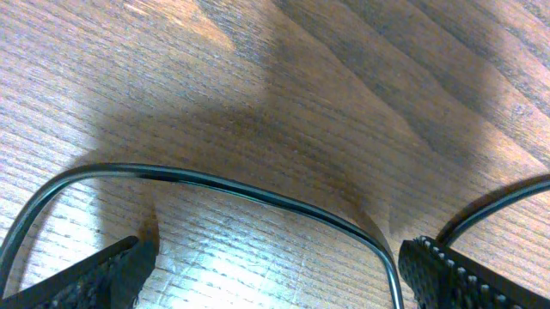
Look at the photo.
3D dist the surface at (x=372, y=116) to the surface at (x=290, y=283): 0.069 m.
the surface at (x=501, y=238) depth (from camera): 0.114 m.
farther from camera (the surface at (x=290, y=283) vs the surface at (x=70, y=89)): The surface at (x=290, y=283).
distance camera to the surface at (x=45, y=80): 0.084 m.
